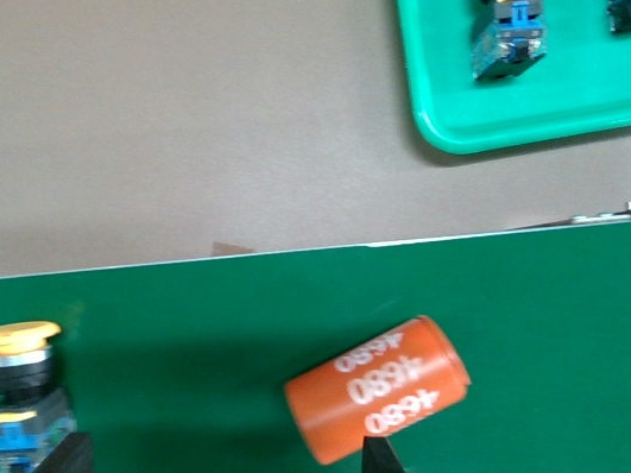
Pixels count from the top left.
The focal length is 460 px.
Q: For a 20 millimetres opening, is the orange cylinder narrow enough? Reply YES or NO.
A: NO.
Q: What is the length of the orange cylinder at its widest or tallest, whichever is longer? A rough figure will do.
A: 84 millimetres.
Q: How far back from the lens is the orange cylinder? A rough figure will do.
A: 222 millimetres.
